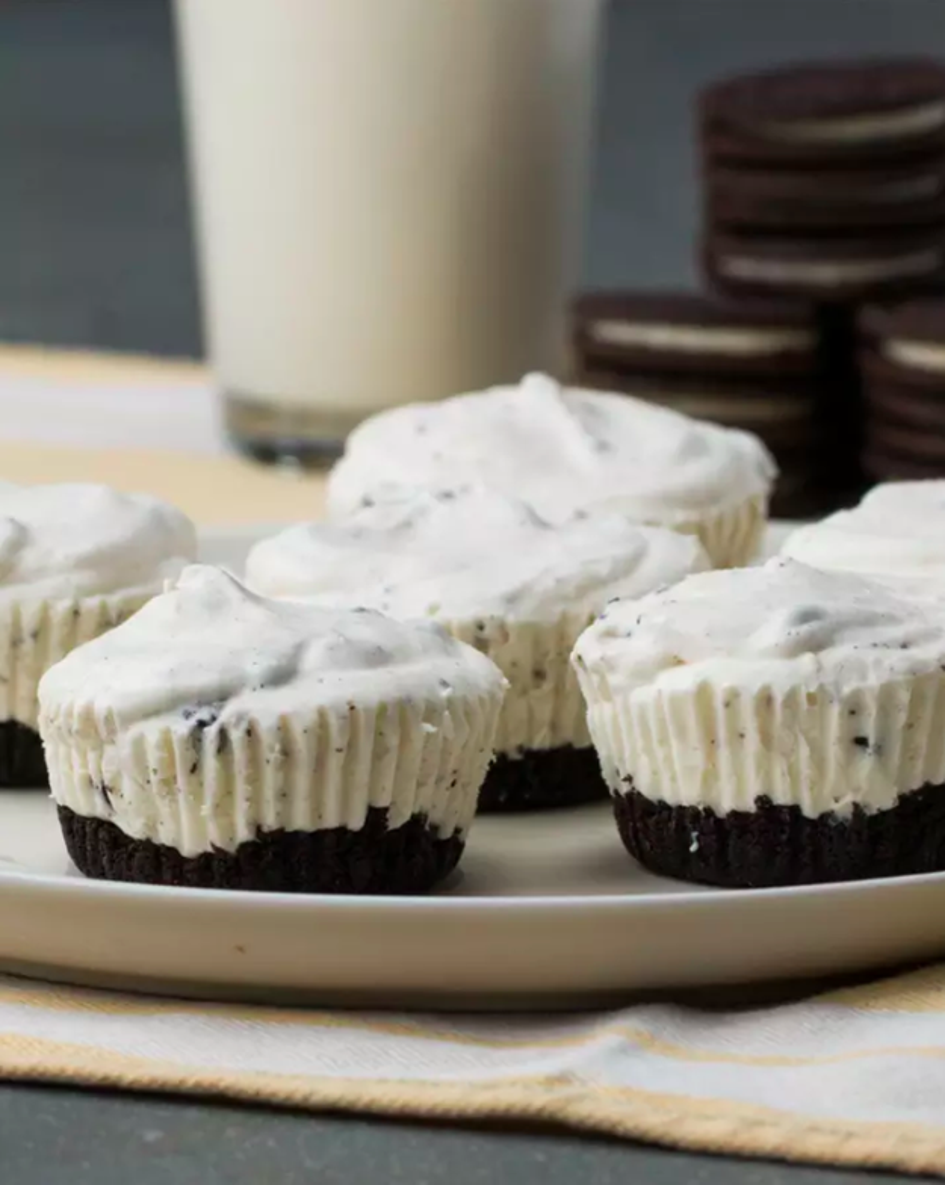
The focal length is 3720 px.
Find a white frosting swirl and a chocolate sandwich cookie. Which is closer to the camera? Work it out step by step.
White frosting swirl: at (257, 656), depth ≈ 47.9 cm
Chocolate sandwich cookie: at (693, 334), depth ≈ 78.4 cm
Depths: 47.9 < 78.4
Closer: white frosting swirl
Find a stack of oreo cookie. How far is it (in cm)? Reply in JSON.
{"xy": [717, 371], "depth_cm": 78.7}
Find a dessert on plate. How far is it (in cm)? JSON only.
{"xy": [266, 742], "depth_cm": 47.1}
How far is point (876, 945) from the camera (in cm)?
46.6
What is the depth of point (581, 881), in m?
0.505
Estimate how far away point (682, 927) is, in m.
0.455
